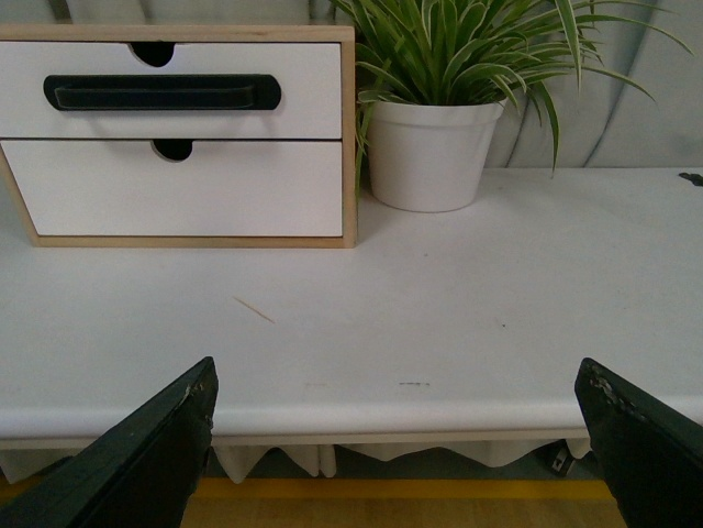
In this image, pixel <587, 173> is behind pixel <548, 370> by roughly 35.1 centimeters.
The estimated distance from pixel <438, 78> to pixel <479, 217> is 16.8 centimeters.
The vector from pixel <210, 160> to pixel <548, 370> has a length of 34.1 centimeters.
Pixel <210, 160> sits 41.1 centimeters from the camera.
